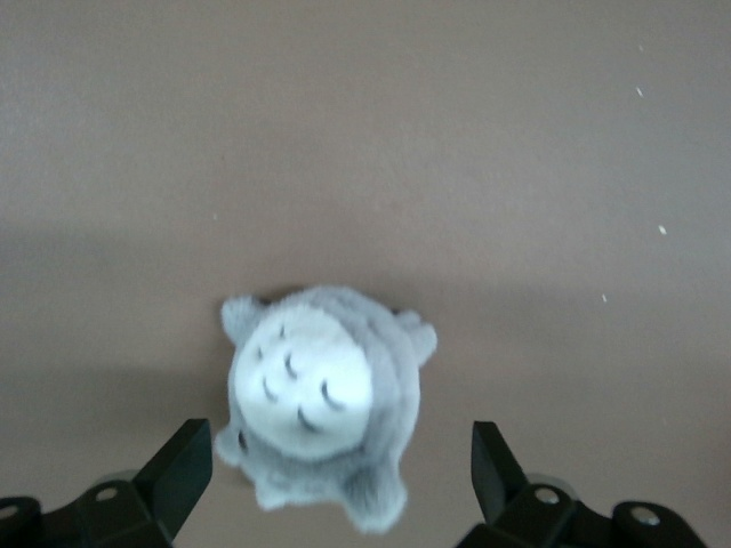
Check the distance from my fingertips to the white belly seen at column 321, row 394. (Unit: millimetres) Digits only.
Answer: 21
